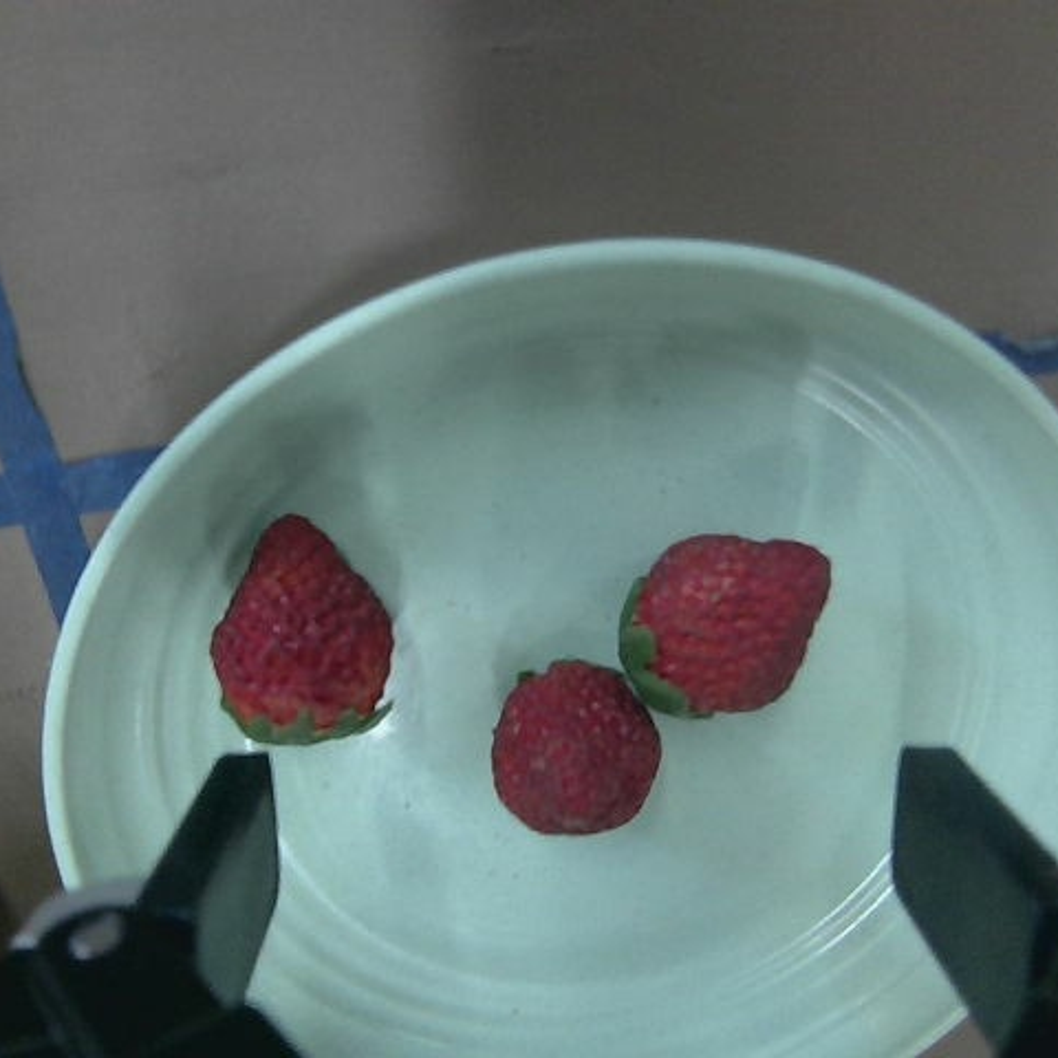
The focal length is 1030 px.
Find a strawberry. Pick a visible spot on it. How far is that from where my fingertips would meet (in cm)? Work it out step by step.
Where the fingertips would meet: pixel (583, 775), depth ~ 15.9 cm
Strawberry: pixel (303, 638), depth ~ 16.9 cm
Forward = object depth - fingertip depth = 16.9 - 15.9 = 1.0 cm
Right of the fingertips ~ -4.5 cm
Down from the fingertips ~ -2.0 cm
Total distance = sqrt(forward**2 + right**2 + down**2) = sqrt(1.0**2 + (-4.5)**2 + (-2.0)**2) = 5.0 cm
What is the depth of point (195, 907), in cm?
10.9
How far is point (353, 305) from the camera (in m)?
0.176
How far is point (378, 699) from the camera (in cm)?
18.4
